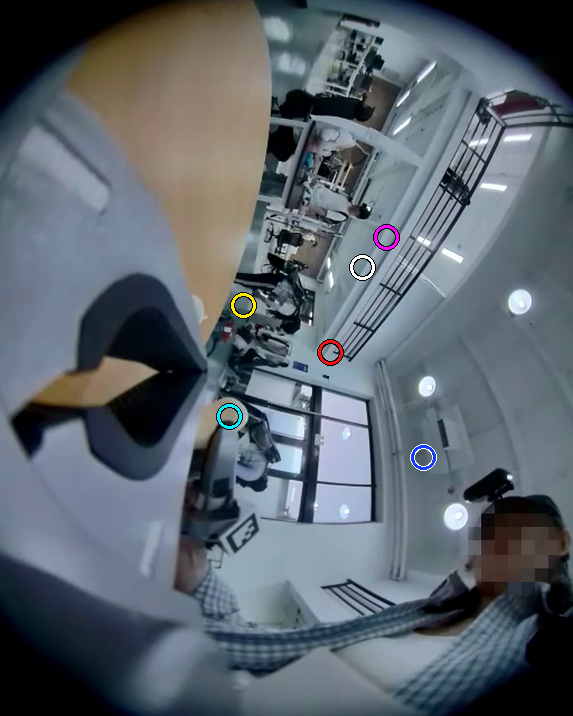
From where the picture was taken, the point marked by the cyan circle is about 0.2 m away.
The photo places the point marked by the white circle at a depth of 3.2 m.
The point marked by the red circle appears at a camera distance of 5.0 m.
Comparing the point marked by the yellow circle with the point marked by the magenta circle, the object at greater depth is the point marked by the yellow circle.
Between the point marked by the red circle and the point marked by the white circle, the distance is 2.5 m.
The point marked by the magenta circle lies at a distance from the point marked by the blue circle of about 5.3 m.
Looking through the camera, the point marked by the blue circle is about 3.5 m away.
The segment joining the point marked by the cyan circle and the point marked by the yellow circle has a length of 4.2 m.
